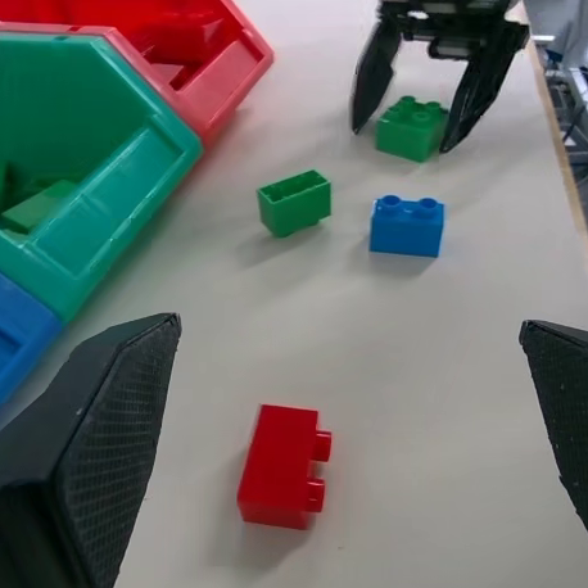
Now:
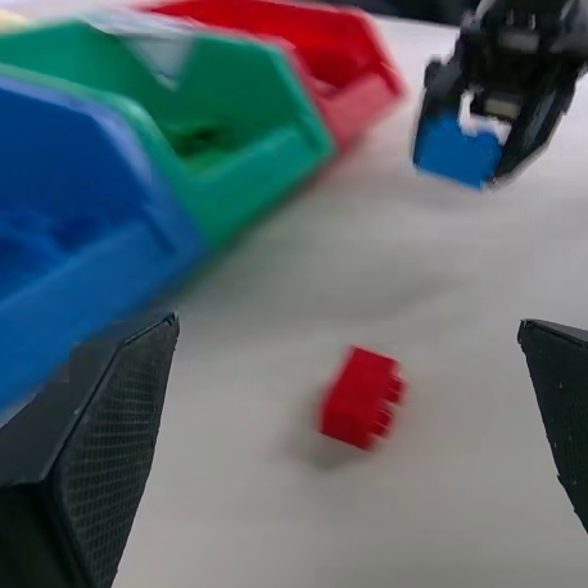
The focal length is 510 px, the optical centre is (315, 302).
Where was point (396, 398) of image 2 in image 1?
[325, 457]
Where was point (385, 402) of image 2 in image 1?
[313, 464]
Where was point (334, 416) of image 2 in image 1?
[257, 506]
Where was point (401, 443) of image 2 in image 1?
[342, 507]
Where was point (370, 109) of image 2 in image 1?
[233, 85]
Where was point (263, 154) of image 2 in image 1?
[110, 179]
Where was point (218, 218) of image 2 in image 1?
[69, 279]
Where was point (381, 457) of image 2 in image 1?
[324, 532]
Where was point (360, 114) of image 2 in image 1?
[222, 95]
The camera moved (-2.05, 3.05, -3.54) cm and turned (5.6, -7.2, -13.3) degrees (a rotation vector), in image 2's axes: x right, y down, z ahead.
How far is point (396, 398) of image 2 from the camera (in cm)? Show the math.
In image 1: (325, 457)
Lens distortion: small
Without the rotation = (325, 457) rotated by (-5.6, 7.2, 13.3) degrees = (347, 520)
Disparity in y = 520 - 398 = 122 px
Pixels from centre = 520 - 302 = 218 px
Depth = (focal length × move down - pixels from centre × move ahead) / disparity = (510 × 3.05 - 218 × (-3.54)) / 122 = (1555.5 - (-771.72)) / 122 = 2327.22 / 122 = 19.1 cm
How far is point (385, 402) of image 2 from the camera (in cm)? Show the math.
In image 1: (313, 464)
Lens distortion: small
Without the rotation = (313, 464) rotated by (-5.6, 7.2, 13.3) degrees = (333, 523)
Disparity in y = 523 - 402 = 121 px
Pixels from centre = 523 - 302 = 221 px
Depth = (focal length × move down - pixels from centre × move ahead) / disparity = (510 × 3.05 - 221 × (-3.54)) / 121 = (1555.5 - (-782.34)) / 121 = 2337.84 / 121 = 19.3 cm
